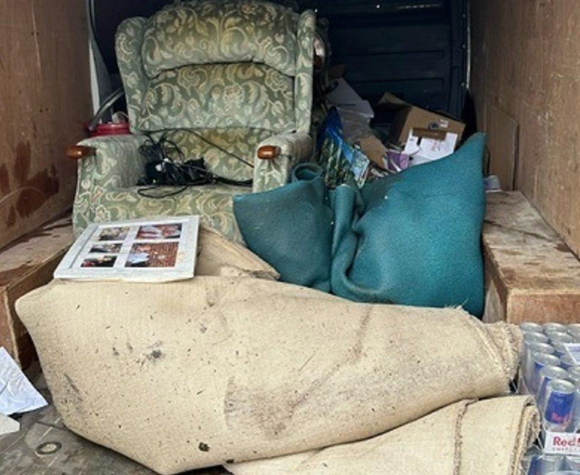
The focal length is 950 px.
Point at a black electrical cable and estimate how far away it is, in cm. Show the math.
Location: (175, 169)
Opposite edges: (141, 154), (250, 184)
Size in pixels = √((250 − 141)² + (184 − 154)²) = 113 px
Real size ≈ 40.7 cm
Depth = focal length × real size ÷ size in pixels = 950 × 40.7 ÷ 113 = 342.2 cm
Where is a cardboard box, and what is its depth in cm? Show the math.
Location: (416, 120)
Opposite edges: (377, 106), (463, 130)
Size in pixels = √((463 − 377)² + (130 − 106)²) = 89 px
Real size ≈ 40.3 cm
Depth = focal length × real size ÷ size in pixels = 950 × 40.3 ÷ 89 = 430.2 cm
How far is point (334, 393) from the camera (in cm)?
213.5
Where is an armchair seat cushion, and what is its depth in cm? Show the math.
Location: (173, 205)
Opposite edges: (94, 203), (248, 192)
Size in pixels = √((248 − 94)² + (203 − 192)²) = 154 px
Real size ≈ 49.7 cm
Depth = focal length × real size ÷ size in pixels = 950 × 49.7 ÷ 154 = 306.6 cm
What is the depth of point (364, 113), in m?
4.417
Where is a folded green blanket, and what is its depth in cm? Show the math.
Location: (378, 233)
Opposite edges: (242, 233), (479, 233)
Size in pixels = 479 − 242 = 237 px
Real size ≈ 66.6 cm
Depth = focal length × real size ÷ size in pixels = 950 × 66.6 ÷ 237 = 267.0 cm
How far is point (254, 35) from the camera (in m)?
3.511
